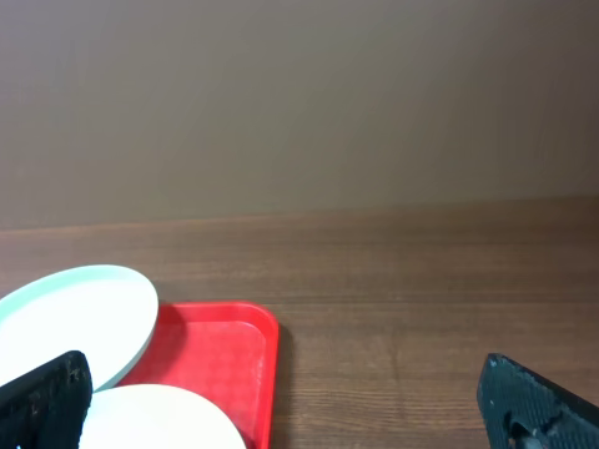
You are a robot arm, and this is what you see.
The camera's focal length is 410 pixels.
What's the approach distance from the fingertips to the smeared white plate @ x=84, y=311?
Only counting the approach direction, the smeared white plate @ x=84, y=311 is forward of the fingertip plane by 26.6 cm.
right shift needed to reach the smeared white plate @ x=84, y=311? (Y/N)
N.
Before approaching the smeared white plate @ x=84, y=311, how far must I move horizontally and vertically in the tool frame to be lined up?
Aligning the claw with the smeared white plate @ x=84, y=311 in the gripper frame takes 20.8 cm left and 18.4 cm down.
